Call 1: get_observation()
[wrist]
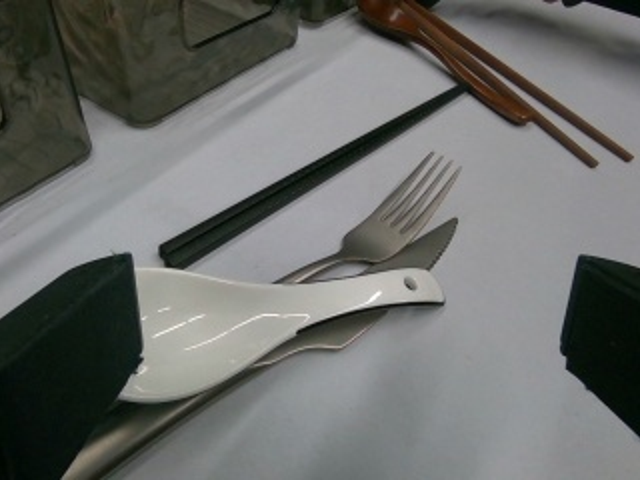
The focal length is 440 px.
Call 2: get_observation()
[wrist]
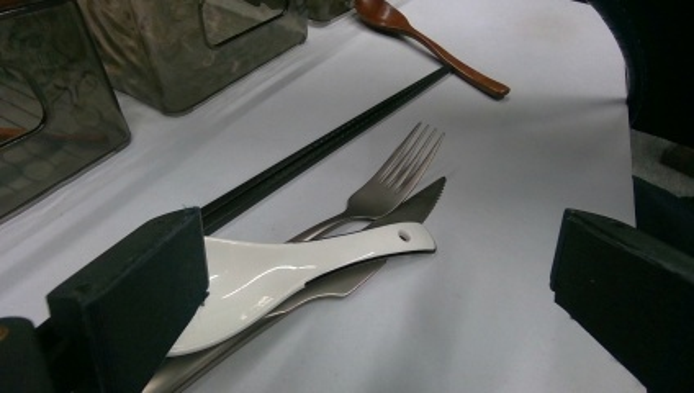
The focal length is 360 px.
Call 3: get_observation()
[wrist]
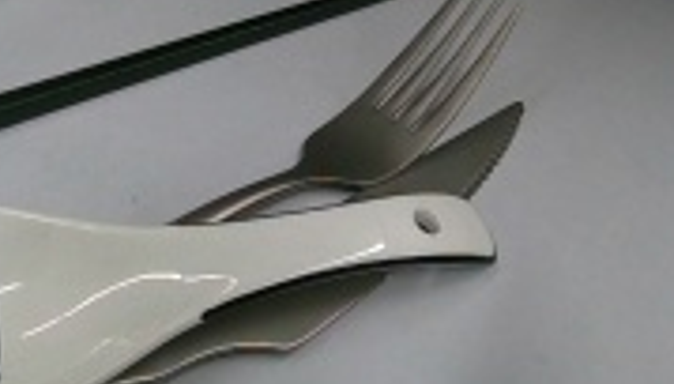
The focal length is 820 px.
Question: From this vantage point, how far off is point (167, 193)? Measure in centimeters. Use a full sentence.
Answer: Point (167, 193) lies at roughly 17.6 cm from the camera.

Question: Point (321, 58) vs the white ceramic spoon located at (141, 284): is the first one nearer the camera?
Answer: No.

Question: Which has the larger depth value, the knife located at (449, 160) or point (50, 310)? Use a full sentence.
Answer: From the camera's viewpoint, the farther of the knife located at (449, 160) and point (50, 310) is the knife located at (449, 160).

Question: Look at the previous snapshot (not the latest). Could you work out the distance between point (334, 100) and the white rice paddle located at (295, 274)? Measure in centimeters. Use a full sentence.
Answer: Measured point to point, point (334, 100) and the white rice paddle located at (295, 274) are 15.0 cm apart.

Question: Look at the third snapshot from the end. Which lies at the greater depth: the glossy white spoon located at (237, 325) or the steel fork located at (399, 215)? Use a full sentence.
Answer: Between the glossy white spoon located at (237, 325) and the steel fork located at (399, 215), the greater distance from the camera belongs to the steel fork.

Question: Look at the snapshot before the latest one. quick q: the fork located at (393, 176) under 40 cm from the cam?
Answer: Yes.

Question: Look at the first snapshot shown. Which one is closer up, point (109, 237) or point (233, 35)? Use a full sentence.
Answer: When point (109, 237) and point (233, 35) are compared by distance to the camera, the closer is point (109, 237).

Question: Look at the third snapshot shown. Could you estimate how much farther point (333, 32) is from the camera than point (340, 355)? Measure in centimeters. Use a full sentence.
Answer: The offset in depth of point (333, 32) relative to point (340, 355) is 6.4 cm.

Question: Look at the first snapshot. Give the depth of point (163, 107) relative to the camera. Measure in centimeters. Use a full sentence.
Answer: The distance between the camera and point (163, 107) comes out to 22.7 cm.

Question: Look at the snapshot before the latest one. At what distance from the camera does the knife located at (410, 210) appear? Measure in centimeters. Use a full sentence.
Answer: From where the picture was taken, the knife located at (410, 210) is about 18.4 cm away.

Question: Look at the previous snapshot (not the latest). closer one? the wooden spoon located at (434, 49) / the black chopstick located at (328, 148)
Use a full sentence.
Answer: In the depth comparison of the wooden spoon located at (434, 49) and the black chopstick located at (328, 148), the closer one is the black chopstick.

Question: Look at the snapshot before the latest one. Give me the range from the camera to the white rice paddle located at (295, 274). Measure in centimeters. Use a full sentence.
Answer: From the lens, the white rice paddle located at (295, 274) is about 13.5 cm away.

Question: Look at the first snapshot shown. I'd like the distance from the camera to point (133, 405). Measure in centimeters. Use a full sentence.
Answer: Point (133, 405) appears at a camera distance of 12.8 cm.

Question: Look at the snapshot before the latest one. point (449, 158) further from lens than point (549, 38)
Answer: No.

